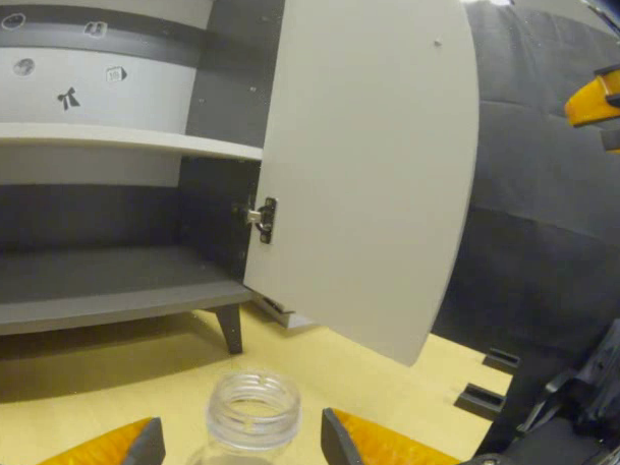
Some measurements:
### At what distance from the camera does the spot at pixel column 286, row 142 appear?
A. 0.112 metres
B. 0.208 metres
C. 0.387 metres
C

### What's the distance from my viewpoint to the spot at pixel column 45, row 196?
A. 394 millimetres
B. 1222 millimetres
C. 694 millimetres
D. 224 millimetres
A

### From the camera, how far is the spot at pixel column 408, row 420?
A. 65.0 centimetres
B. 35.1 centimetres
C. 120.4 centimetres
B

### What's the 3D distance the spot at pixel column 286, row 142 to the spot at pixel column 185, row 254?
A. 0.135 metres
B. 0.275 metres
B

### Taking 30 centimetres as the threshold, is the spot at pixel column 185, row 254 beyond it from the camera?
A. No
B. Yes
B

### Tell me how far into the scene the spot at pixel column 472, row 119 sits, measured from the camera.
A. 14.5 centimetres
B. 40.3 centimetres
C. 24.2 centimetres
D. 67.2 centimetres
C

